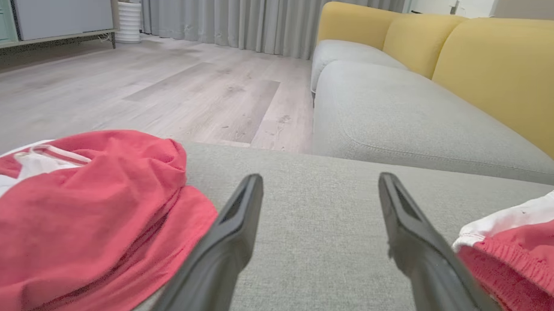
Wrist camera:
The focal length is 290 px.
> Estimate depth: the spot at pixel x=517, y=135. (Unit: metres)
Close to 0.738 m.
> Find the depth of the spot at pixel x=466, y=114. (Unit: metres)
It's roughly 0.802 m from the lens.
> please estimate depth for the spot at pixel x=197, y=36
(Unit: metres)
The camera is 3.550 m from the spot at pixel x=197, y=36.
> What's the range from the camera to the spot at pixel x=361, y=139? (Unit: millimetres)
Roughly 613 mm.
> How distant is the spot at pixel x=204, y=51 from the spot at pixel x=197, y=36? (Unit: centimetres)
They're about 60.7 cm apart.
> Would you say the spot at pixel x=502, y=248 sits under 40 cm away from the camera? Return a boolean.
True
